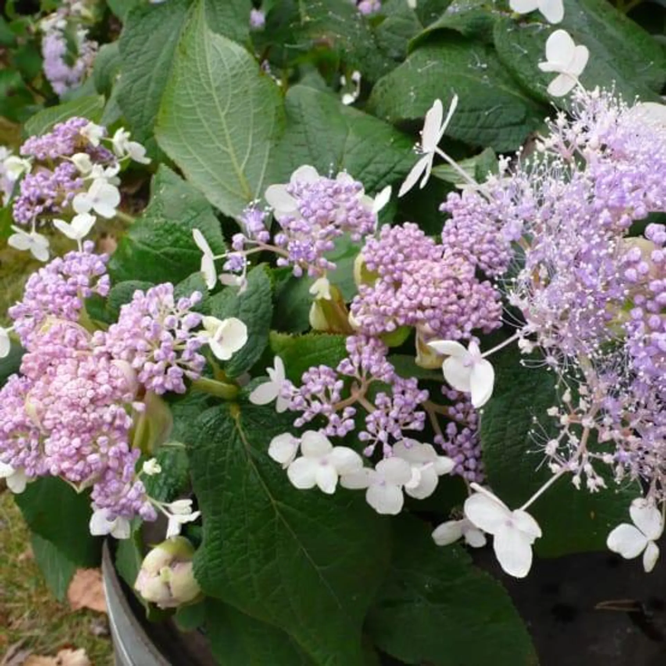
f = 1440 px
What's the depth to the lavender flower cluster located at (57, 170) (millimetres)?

Around 536 mm

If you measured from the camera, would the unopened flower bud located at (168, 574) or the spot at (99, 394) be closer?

The spot at (99, 394)

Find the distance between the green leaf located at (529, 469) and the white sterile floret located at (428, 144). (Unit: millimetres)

Around 104 mm

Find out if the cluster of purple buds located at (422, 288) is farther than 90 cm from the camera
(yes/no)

No

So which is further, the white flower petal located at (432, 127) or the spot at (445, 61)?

The spot at (445, 61)

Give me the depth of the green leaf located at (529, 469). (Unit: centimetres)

Around 44.2 cm

